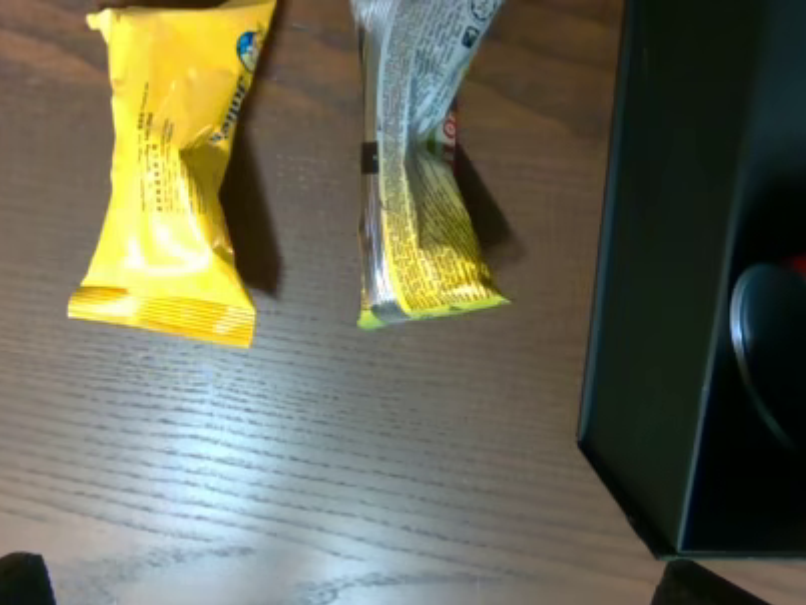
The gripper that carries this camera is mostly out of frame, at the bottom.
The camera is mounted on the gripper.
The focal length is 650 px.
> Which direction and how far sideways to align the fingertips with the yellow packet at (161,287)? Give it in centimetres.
left 6.2 cm
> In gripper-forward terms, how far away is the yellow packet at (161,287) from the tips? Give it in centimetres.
about 13.6 cm
